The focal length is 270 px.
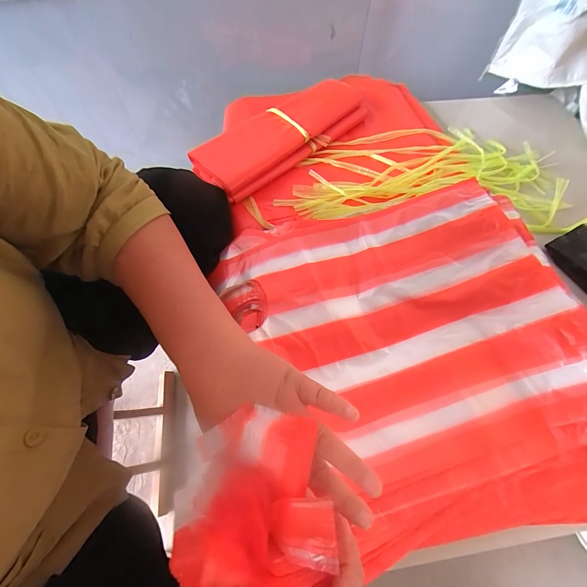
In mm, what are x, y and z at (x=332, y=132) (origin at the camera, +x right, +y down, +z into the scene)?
(80, -326, 552)

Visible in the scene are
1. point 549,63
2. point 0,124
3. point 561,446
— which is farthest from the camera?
point 549,63

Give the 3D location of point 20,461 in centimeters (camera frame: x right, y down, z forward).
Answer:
(-21.8, 13.4, 21.8)

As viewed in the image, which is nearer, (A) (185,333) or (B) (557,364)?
(A) (185,333)

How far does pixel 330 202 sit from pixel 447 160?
0.244 meters

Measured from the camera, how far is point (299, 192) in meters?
0.481

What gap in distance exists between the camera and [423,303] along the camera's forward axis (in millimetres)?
338

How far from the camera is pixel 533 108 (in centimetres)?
67.9

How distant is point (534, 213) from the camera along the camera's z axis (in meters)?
0.488

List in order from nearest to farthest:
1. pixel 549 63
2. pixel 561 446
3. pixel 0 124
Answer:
pixel 0 124 → pixel 561 446 → pixel 549 63

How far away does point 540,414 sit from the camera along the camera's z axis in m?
0.282

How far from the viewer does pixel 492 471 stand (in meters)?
0.257

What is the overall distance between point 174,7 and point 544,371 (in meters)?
0.914

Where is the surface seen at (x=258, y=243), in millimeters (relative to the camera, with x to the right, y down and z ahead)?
(-50, -71, 386)

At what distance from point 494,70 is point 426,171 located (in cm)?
46.0

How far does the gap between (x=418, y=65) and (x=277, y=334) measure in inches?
33.03

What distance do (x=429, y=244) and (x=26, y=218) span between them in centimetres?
42.5

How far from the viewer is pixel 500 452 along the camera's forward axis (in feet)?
0.862

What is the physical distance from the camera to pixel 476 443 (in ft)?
0.868

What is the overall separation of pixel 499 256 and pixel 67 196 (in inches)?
18.19

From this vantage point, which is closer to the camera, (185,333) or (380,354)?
(185,333)

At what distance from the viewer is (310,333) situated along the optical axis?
1.062ft

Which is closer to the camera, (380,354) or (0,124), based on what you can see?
(0,124)
